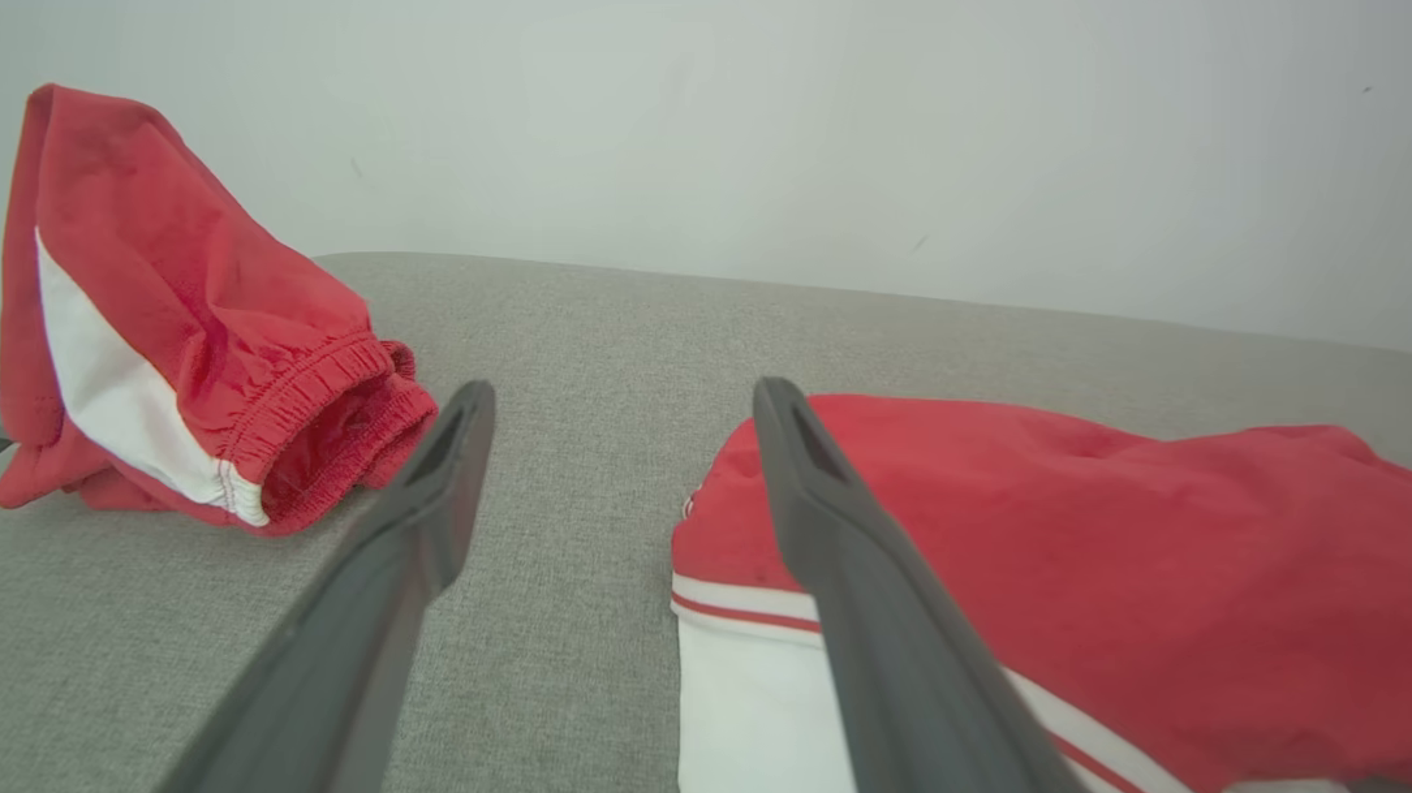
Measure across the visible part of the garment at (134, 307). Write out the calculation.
Physical size ≈ 13.8 cm
Edge pixels: (3, 293), (372, 333)
Apparent size = sqrt((372 - 3)^2 + (333 - 293)^2) = 371 px
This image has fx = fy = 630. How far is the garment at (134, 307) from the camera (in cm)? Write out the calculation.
Depth = focal length * physical size / apparent size = 630 * 13.8 / 371 = 23.4 cm
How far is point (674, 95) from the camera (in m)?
0.612
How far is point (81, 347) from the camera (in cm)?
21.6
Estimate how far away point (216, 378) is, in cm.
23.0
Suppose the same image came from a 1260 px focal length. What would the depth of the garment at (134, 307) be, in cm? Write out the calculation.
Depth = focal length * physical size / apparent size = 1260 * 13.8 / 371 = 46.9 cm
